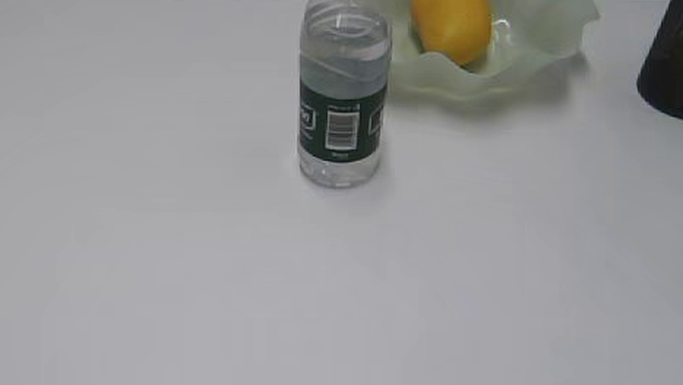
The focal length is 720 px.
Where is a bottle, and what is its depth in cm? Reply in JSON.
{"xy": [345, 41], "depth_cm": 43.3}
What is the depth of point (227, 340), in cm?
41.5
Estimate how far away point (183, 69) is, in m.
0.596
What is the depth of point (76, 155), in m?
0.518
